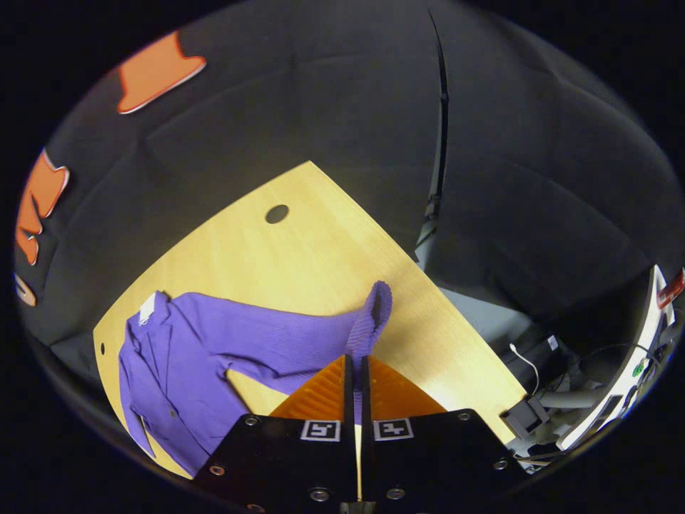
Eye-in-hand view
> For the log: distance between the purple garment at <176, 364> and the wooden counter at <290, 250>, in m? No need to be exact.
About 0.35 m apart.
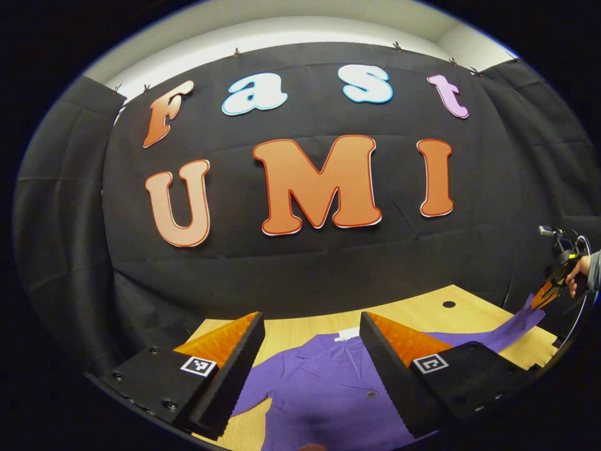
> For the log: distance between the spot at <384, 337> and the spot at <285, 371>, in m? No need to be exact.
About 0.53 m apart.
